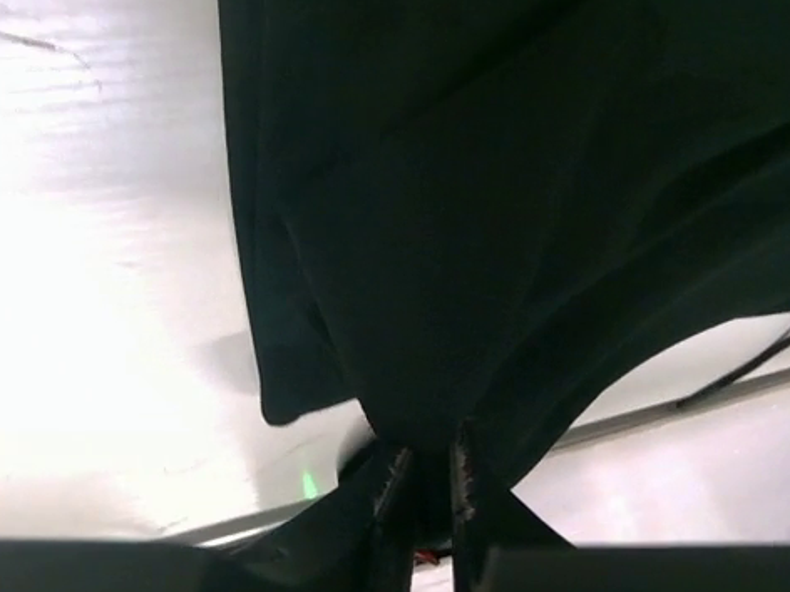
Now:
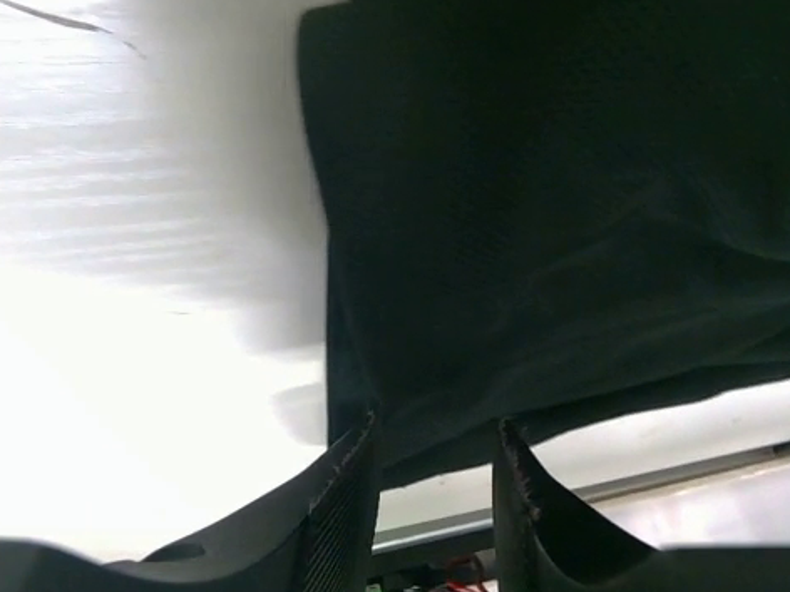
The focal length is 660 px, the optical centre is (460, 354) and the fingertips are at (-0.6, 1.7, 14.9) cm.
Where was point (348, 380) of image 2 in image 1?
[269, 329]
